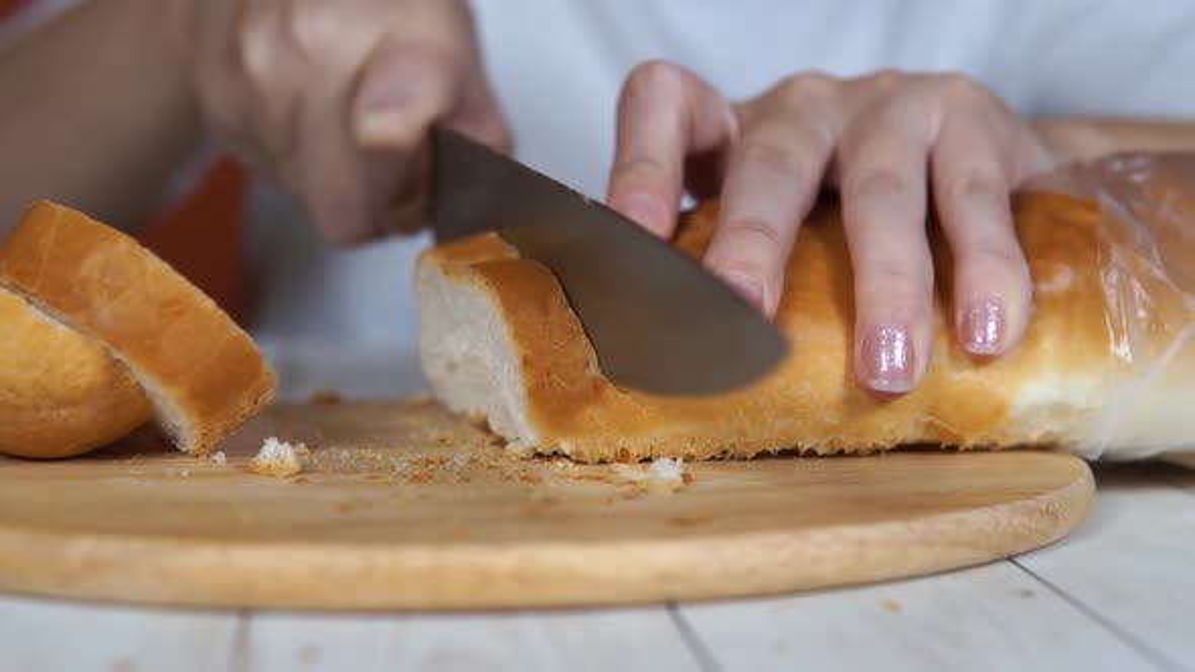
Input: From this vantage point, how far off is the knife? (Unit: centimetres)
Output: 50.9
